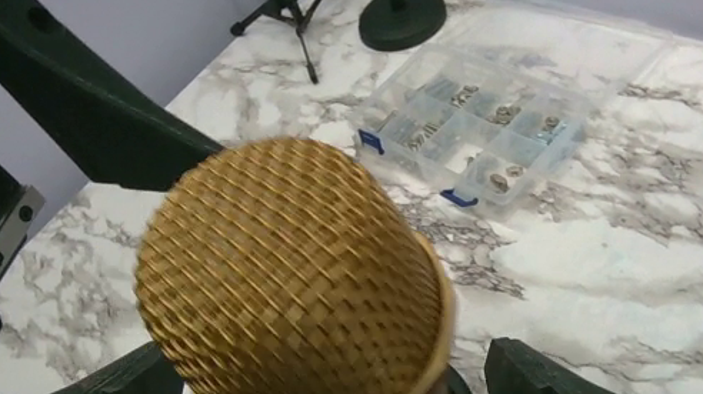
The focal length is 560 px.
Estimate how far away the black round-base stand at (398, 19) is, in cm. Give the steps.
Real size ≈ 10.6 cm
Opposite edges: (361, 32), (445, 4)
Size in the image = √((445 − 361)² + (32 − 4)²) = 89 px
Depth = focal length × real size ÷ size in the image = 560 × 10.6 ÷ 89 = 66.7 cm
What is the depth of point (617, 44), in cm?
57.4
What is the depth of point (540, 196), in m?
0.508
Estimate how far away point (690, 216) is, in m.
0.456
